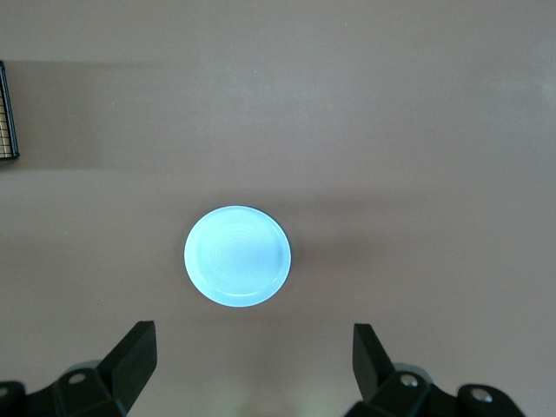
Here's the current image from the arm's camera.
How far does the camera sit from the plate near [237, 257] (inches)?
~23.7 inches.
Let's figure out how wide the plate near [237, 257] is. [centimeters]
~18.8 centimeters.
